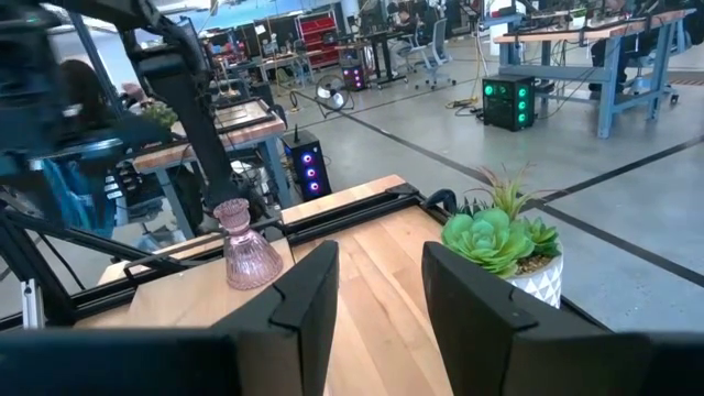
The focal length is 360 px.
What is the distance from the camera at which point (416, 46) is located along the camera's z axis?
5421mm

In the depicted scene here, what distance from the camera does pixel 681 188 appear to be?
2.068m

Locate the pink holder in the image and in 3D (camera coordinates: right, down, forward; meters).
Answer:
(248, 248), at (-0.116, 0.060, 0.408)

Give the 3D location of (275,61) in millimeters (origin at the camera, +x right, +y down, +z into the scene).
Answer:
(-1060, -1919, 5073)

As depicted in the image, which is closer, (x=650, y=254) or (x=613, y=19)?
(x=650, y=254)

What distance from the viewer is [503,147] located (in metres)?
3.081

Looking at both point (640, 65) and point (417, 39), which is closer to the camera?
point (640, 65)

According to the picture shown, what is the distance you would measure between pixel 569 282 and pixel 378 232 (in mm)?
1320

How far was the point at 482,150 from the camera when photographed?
10.245 feet

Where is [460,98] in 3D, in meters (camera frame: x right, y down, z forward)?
(1.464, -1.291, 4.725)

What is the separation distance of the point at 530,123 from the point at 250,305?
12.600 feet

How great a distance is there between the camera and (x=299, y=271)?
0.082 m

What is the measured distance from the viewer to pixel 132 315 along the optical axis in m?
0.405

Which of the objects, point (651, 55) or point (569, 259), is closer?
point (569, 259)

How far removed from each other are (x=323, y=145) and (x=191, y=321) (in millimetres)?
3815

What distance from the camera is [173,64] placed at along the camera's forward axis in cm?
51.8

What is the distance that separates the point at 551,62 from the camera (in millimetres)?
3359

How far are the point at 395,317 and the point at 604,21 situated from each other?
3.342 m
